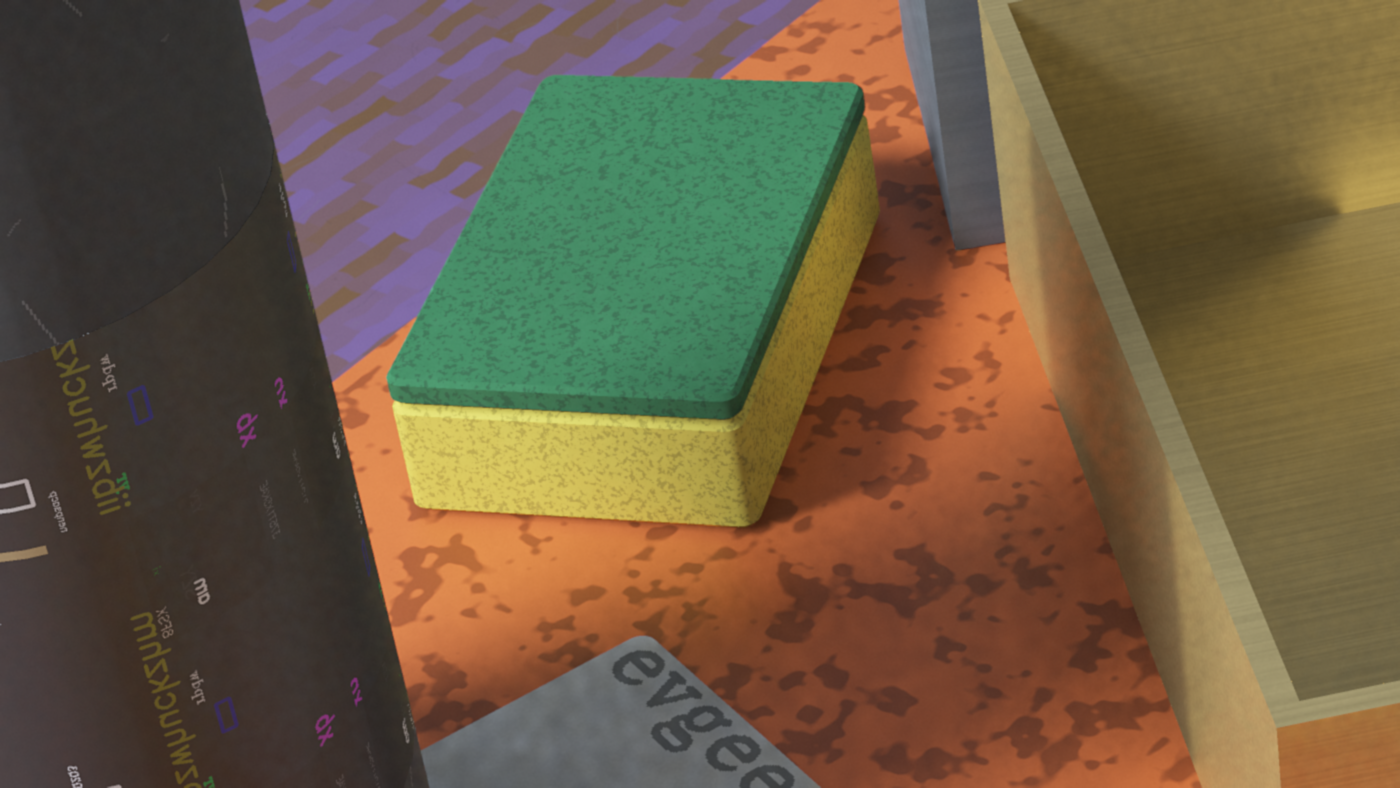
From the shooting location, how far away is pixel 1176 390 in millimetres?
765

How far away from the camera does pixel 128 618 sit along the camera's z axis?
0.59m

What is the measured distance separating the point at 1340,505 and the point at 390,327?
134.4cm

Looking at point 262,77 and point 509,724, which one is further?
point 262,77

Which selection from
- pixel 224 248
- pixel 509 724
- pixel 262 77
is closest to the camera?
pixel 224 248

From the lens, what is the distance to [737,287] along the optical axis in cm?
76.1

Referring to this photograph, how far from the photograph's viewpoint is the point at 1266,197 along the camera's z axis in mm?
799

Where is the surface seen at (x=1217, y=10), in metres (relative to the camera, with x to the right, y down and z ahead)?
(0.100, -0.074, 0.772)

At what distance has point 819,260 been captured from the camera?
2.577 feet

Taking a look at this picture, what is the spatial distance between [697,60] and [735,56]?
2.1 cm

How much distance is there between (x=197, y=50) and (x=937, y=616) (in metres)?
0.22

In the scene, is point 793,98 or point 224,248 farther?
point 793,98

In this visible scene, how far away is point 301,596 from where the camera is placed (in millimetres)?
608

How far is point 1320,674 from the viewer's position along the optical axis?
0.69m

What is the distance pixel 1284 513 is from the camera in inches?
28.78

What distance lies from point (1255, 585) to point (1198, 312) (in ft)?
0.28

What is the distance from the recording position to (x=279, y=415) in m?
0.59

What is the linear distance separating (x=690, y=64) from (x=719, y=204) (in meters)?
1.43

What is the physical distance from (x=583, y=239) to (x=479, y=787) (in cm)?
12.7

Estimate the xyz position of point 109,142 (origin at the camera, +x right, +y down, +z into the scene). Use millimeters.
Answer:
(-81, -34, 548)

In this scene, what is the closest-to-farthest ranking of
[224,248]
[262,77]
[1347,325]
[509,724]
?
1. [224,248]
2. [509,724]
3. [1347,325]
4. [262,77]

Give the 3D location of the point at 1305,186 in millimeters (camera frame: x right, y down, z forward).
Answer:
(121, -41, 799)

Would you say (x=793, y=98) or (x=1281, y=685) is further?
(x=793, y=98)
